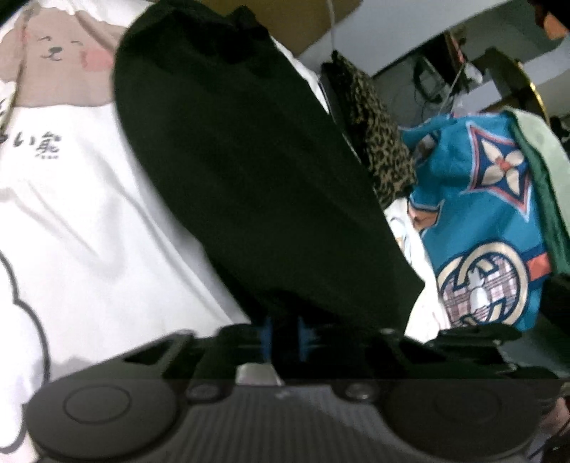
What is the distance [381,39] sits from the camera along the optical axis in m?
0.42

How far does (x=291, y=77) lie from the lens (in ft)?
1.00

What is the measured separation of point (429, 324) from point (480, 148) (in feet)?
1.23

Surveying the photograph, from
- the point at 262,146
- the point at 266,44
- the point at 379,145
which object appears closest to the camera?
the point at 262,146

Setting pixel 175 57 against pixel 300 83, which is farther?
pixel 300 83

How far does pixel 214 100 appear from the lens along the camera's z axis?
210 mm

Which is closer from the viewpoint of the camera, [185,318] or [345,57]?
[185,318]

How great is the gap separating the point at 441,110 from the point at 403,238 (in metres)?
0.70

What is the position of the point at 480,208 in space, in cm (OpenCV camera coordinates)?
(39.3, -8.7, 41.2)

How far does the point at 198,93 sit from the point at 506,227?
544 millimetres

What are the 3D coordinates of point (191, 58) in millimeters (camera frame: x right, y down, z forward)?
(-92, -194, 199)

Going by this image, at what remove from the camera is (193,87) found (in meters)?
0.20

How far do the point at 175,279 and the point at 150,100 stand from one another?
146 millimetres

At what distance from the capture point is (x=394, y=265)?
338 mm

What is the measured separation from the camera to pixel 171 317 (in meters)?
0.15

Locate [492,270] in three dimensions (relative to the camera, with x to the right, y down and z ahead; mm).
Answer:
(404, 37, 389)

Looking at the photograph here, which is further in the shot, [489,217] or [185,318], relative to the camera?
[489,217]

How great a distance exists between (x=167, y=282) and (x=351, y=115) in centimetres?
39.7

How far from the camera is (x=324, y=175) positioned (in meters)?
0.29

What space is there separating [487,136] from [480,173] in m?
0.09

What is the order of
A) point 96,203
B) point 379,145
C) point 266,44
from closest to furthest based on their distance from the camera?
point 96,203, point 266,44, point 379,145

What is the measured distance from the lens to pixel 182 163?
17.7 centimetres

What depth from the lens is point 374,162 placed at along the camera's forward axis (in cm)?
37.2
